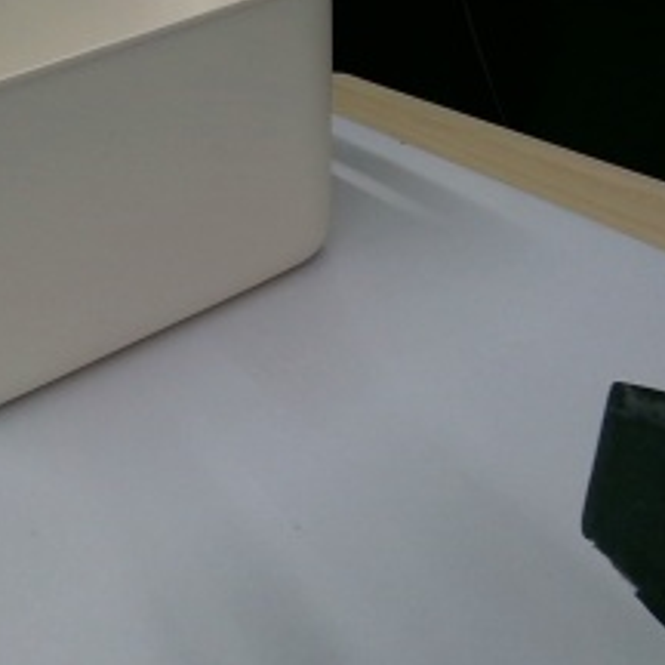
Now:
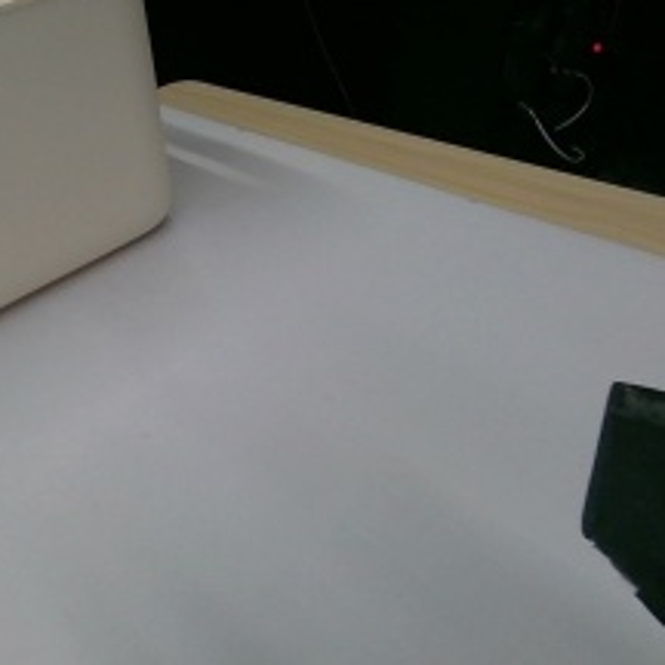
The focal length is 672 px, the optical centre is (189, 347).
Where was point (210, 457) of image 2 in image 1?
[375, 559]
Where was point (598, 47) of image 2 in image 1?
out of view
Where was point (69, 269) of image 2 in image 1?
[214, 300]
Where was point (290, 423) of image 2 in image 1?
[470, 529]
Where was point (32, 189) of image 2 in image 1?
[188, 217]
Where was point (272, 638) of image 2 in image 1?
out of view
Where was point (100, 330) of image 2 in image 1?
[246, 377]
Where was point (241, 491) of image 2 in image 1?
[413, 611]
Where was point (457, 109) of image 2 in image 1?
[617, 104]
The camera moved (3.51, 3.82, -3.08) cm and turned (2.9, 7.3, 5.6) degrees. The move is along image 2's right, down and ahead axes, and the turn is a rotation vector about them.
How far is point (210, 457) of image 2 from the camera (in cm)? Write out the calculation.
In image 1: (375, 559)
Lens distortion: small
Corrected for the turn = (375, 559) rotated by (-2.9, -7.3, -5.6) degrees = (309, 575)
Shift in y = 575 - 457 = 118 px
Pixels from centre = 575 - 347 = 228 px
Depth = (focal length × move down - pixels from centre × move ahead) / shift = (672 × 3.82 - 228 × (-3.08)) / 118 = (2567.04 - (-702.24)) / 118 = 3269.28 / 118 = 27.7 cm
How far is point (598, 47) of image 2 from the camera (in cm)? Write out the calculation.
In image 1: out of view, so can't triangulate
Estimated depth ≈ 133.2 cm
